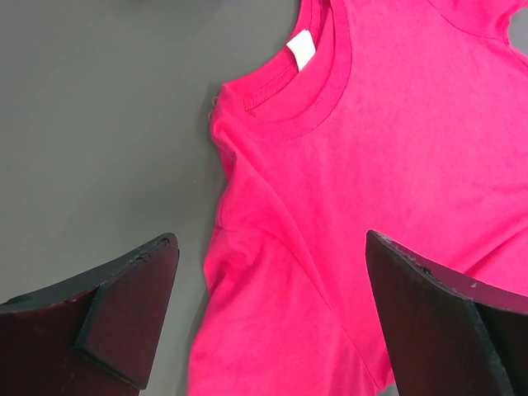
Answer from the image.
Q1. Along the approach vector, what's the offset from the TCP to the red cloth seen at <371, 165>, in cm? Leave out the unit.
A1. 14.6

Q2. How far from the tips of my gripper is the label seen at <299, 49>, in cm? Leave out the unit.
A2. 21.7

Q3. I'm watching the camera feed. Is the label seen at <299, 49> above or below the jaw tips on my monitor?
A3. above

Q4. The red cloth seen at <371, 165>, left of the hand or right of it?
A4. right

